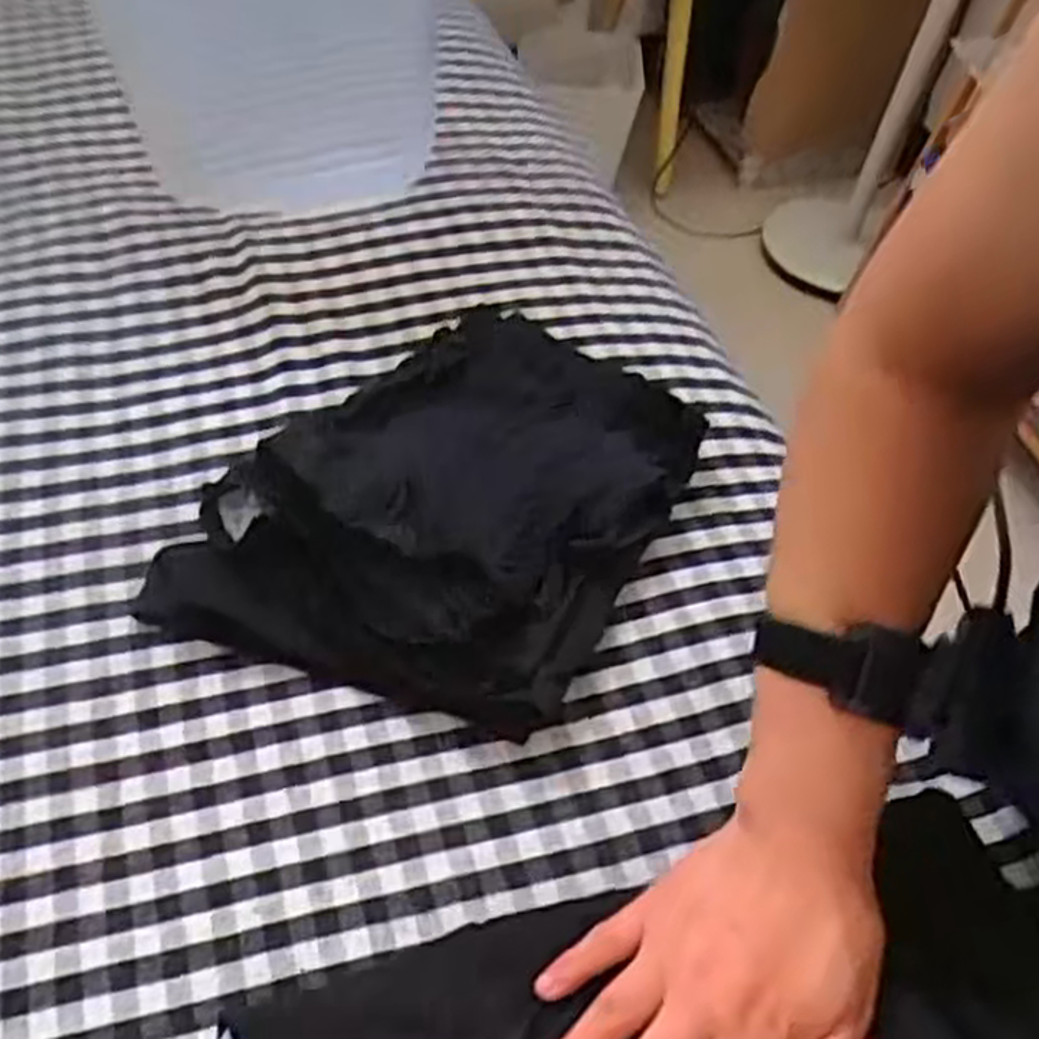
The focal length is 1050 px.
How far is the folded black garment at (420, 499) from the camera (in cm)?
61.4
